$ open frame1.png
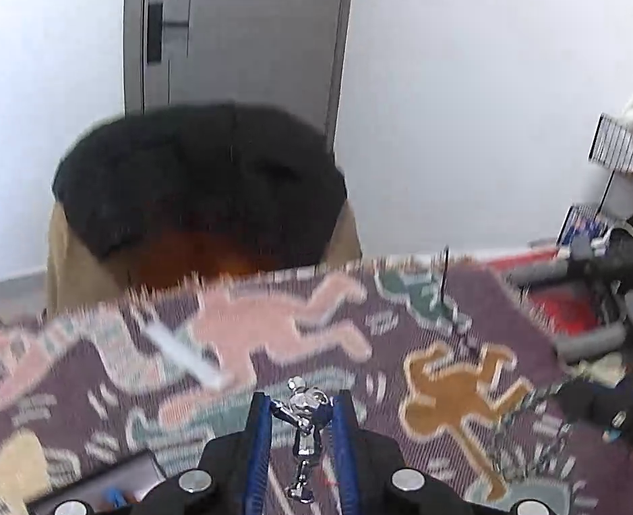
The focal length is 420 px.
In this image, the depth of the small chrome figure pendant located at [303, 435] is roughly 4.8 in.
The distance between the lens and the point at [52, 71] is 46.2 in.
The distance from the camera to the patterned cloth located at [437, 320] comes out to 19.7 in.
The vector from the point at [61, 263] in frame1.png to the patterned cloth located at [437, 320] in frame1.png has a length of 20.7 in.
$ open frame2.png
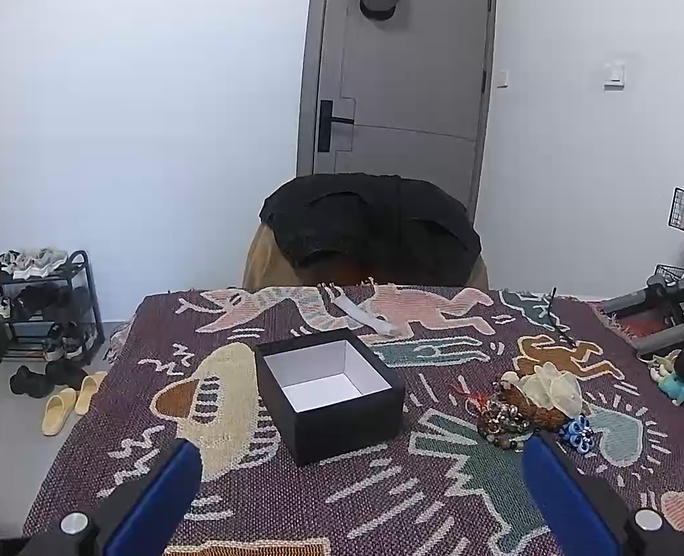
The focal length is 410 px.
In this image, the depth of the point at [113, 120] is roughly 59.8 in.
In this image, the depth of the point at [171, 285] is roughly 73.2 in.
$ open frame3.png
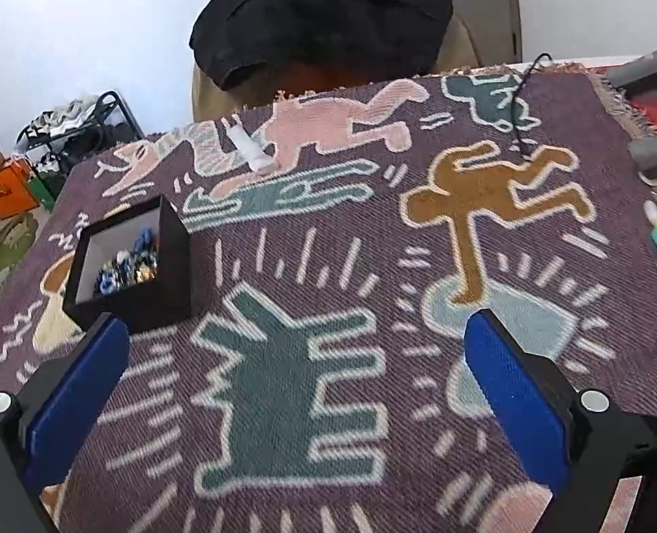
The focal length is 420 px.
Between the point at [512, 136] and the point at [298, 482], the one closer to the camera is the point at [298, 482].
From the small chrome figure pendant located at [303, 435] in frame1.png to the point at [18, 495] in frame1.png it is 12.0 in.
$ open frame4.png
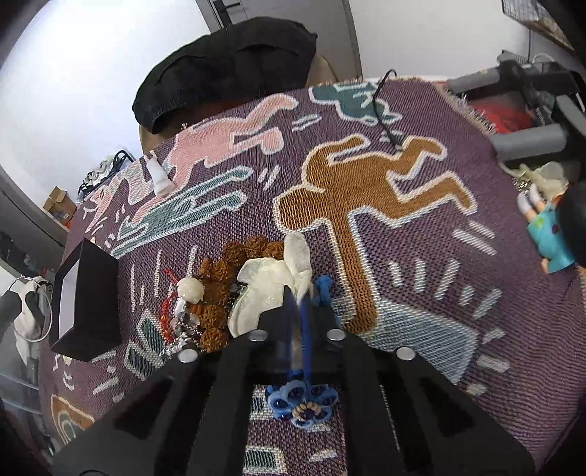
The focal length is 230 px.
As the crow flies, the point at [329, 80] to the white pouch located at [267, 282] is 19.4 in.
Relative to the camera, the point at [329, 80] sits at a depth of 16.8 in.
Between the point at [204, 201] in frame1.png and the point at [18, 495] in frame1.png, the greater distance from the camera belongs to the point at [204, 201] in frame1.png.
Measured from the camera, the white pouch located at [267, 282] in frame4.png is 5.4 in away.
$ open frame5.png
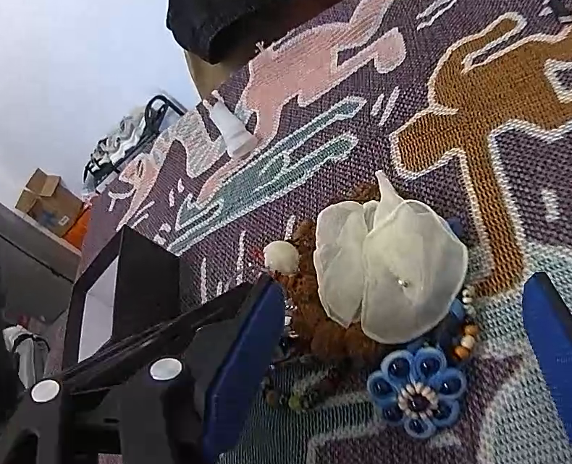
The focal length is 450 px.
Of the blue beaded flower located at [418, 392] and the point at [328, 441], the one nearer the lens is the blue beaded flower located at [418, 392].
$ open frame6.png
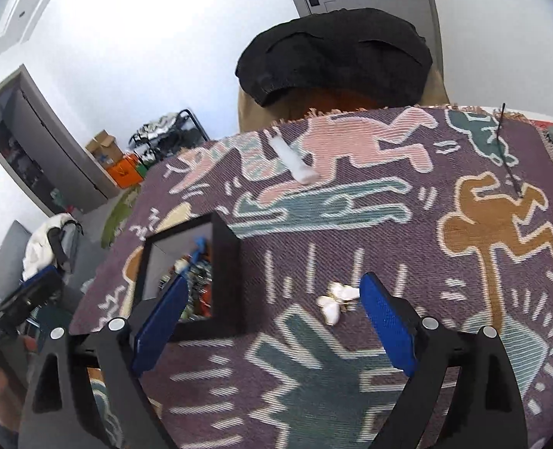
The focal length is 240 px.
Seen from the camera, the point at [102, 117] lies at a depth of 66.9 in.
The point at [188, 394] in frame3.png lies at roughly 12.1 in from the camera.
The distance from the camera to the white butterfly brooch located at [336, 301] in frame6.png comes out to 7.8 in.
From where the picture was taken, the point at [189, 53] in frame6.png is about 49.5 in away.
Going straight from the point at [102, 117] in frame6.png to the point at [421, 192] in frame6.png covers 102.4 in.
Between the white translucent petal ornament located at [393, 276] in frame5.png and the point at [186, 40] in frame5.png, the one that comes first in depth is the white translucent petal ornament located at [393, 276] in frame5.png.
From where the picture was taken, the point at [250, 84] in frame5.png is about 17.9 in away.
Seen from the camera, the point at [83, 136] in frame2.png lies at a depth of 59.2 in.
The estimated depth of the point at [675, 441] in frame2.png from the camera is 12.9 in.
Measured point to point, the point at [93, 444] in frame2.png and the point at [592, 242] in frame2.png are 55.0 in apart.
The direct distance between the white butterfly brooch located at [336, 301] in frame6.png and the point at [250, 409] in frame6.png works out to 5.0 in.
